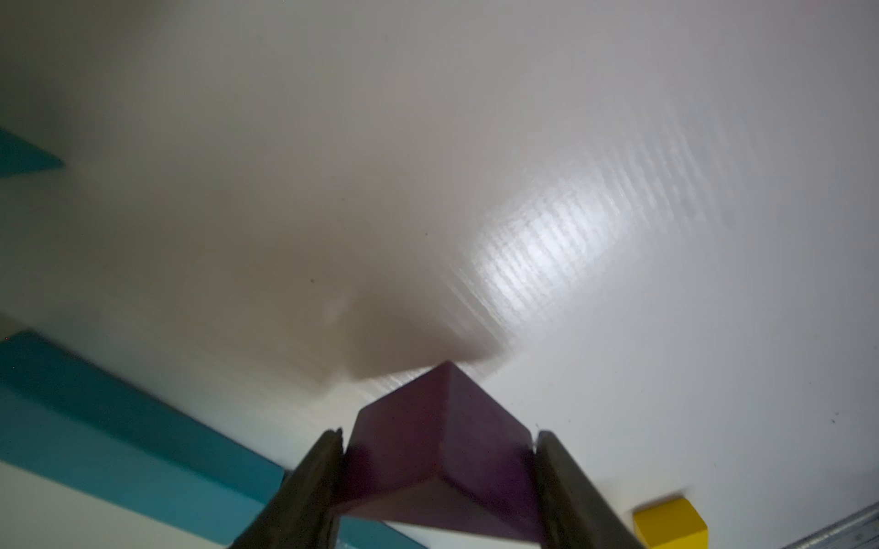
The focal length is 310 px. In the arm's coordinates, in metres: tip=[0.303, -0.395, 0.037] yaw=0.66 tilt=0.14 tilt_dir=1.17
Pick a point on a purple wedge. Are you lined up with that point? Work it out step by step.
Purple wedge: at (442, 443)
Spot straight below the gripper: (439, 447)
Gap right in the image: about -0.002 m
Gap up in the image: about 0.025 m
Image right, in the arm's axes = (cos(yaw), sin(yaw)) = (cos(0.66), sin(0.66)) = (0.790, 0.613)
Image up, in the arm's axes = (-sin(yaw), cos(yaw)) = (-0.613, 0.790)
Move = gap right * image right + gap up * image up = -0.002 * (0.790, 0.613) + 0.025 * (-0.613, 0.790) = (-0.017, 0.019) m
New position = tip + move = (0.303, -0.395) + (-0.017, 0.019) = (0.286, -0.376) m
Length of the move = sqrt((-0.017)^2 + 0.019^2) = 0.025 m
Lined up (within 0.02 m)? 0.025 >= 0.02, so no
